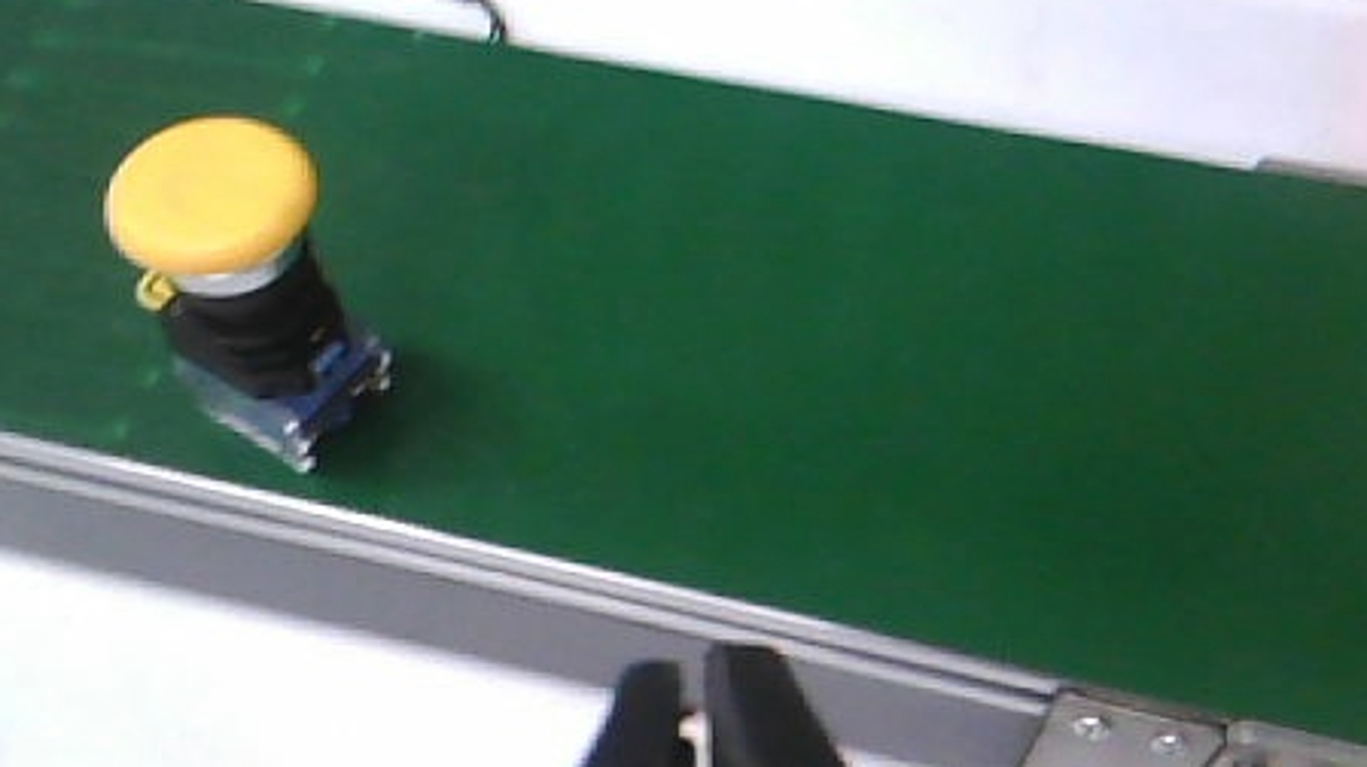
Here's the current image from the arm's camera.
(1) For a two-finger grasp, how wide is the yellow button located at (214, 196), in cm?
Solution: Around 3.6 cm across.
(2) Camera distance of the yellow button located at (214, 196), in cm?
Solution: Depth: 26.8 cm.
